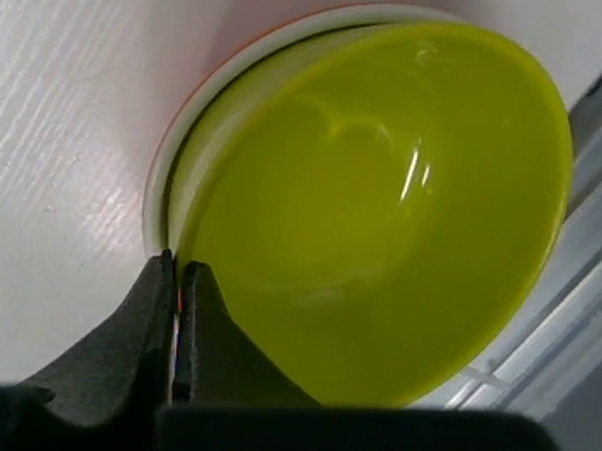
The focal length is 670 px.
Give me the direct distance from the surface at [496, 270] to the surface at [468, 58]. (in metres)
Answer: 0.067 m
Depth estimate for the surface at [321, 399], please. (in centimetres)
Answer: 19.6 cm
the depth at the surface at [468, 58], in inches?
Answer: 6.7 in
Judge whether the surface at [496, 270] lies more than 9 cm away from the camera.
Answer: Yes
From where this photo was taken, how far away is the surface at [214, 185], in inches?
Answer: 5.6 in
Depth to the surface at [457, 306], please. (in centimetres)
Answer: 20.9 cm
